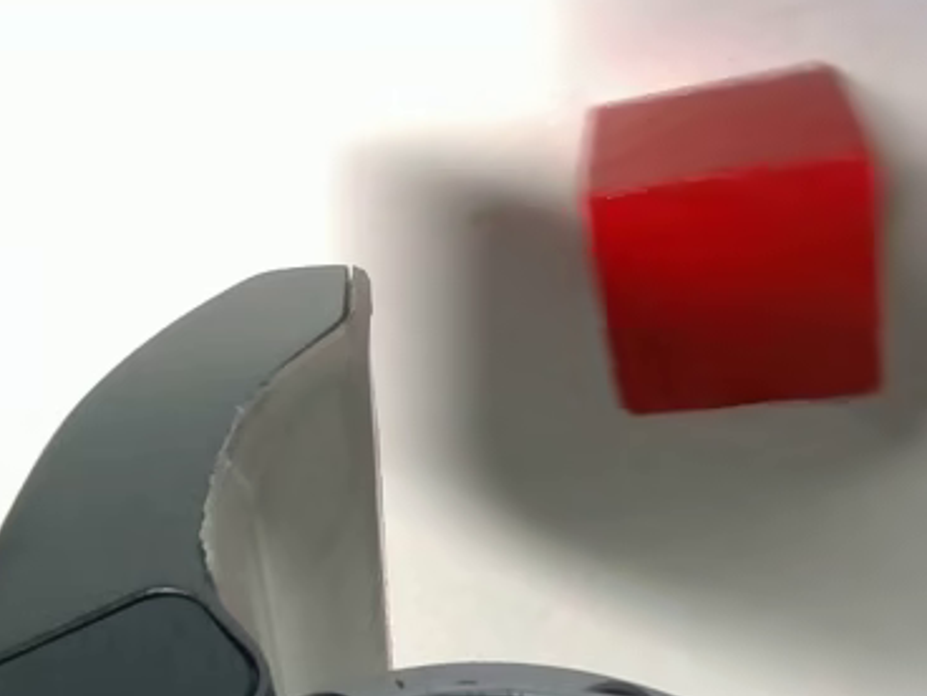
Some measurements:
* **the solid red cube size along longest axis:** 5.5 centimetres.
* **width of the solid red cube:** 3.9 centimetres.
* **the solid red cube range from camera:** 13.8 centimetres.
